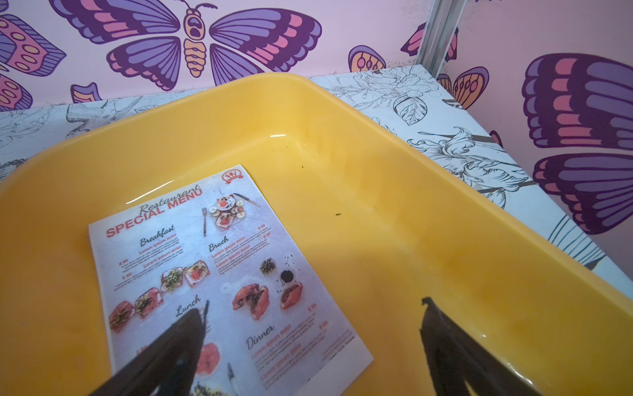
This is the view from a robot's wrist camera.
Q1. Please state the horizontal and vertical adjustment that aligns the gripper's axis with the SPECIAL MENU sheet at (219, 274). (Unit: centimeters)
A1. left: 7.3 cm, then down: 4.3 cm

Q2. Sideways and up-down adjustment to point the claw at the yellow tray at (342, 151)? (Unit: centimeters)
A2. right: 2.9 cm, then up: 2.5 cm

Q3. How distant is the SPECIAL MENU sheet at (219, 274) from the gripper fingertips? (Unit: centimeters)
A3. ~10.8 cm

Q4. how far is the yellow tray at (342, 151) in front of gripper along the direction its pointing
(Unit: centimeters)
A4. ~15.1 cm

